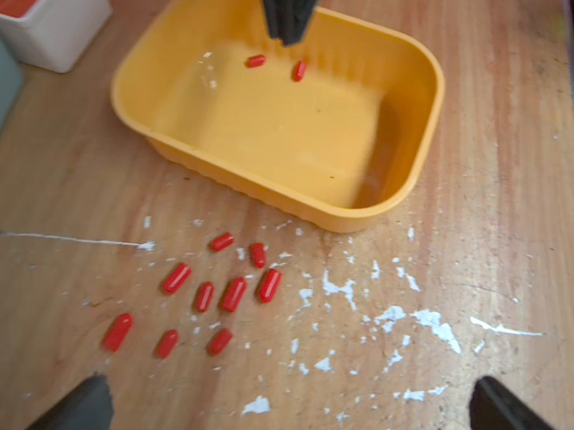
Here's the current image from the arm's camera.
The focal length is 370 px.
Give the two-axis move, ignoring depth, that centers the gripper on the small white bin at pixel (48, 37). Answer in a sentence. It needs 8.6 inches to the left and 2.0 inches up.
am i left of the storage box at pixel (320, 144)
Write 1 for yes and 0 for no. 1
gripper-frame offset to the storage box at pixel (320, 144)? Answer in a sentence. In the end effector's own frame, reaching the storage box at pixel (320, 144) takes a move of 1.3 inches to the right, 1.2 inches down and 9.9 inches forward.
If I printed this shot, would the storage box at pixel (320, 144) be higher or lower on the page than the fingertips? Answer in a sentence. The storage box at pixel (320, 144) is higher in the shot.
